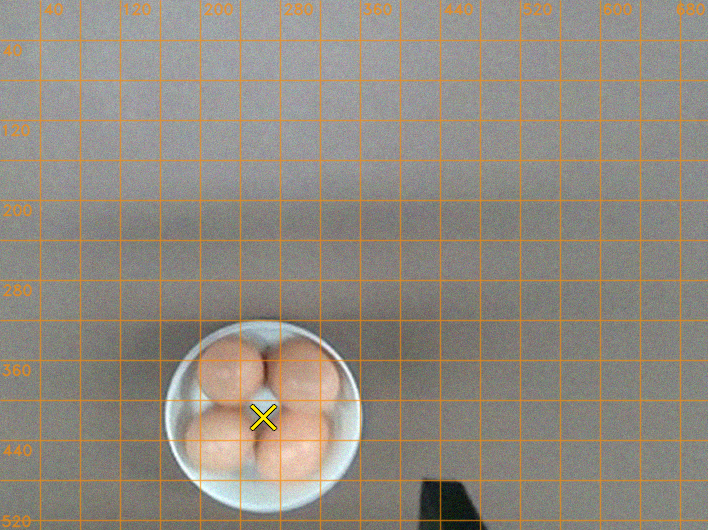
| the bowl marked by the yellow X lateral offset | 31 mm to the right |
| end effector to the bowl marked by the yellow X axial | 358 mm |
